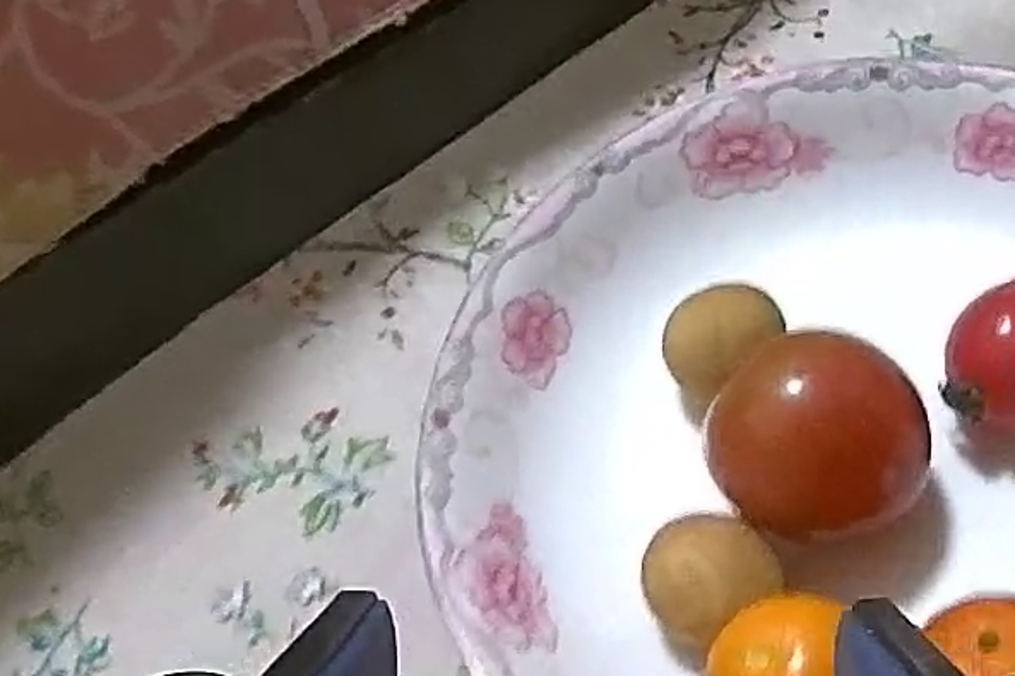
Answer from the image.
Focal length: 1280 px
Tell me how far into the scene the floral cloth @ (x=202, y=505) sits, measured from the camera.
28.7cm.
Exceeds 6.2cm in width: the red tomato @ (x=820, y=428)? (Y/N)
N.
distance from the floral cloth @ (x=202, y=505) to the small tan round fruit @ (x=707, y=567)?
12.9cm.
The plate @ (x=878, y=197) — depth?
28.7cm.
